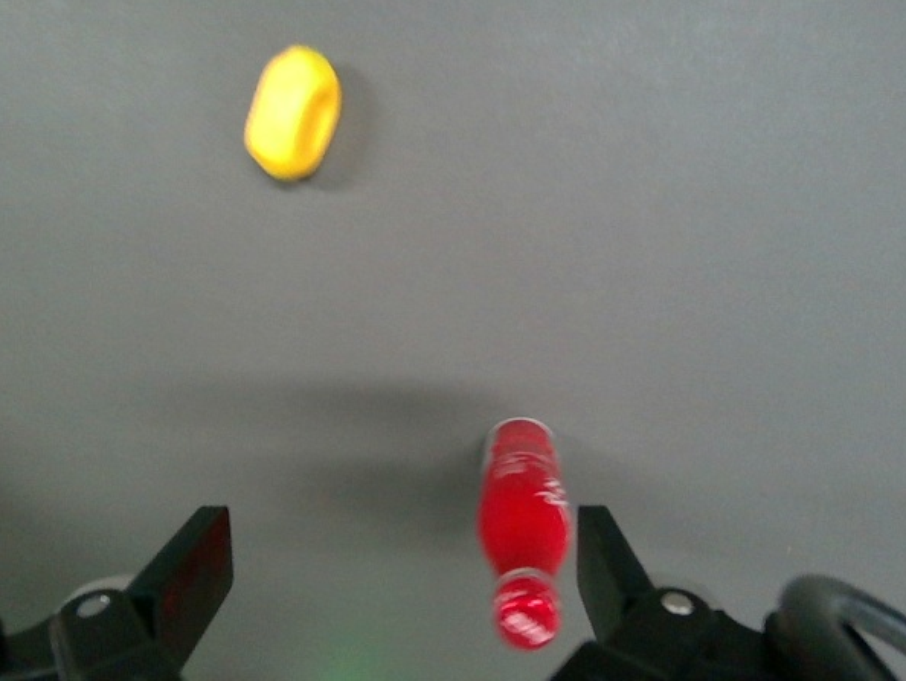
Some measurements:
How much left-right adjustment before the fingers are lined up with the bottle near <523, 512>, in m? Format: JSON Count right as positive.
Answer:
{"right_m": 0.054}
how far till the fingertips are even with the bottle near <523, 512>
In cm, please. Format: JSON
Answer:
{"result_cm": 13.0}
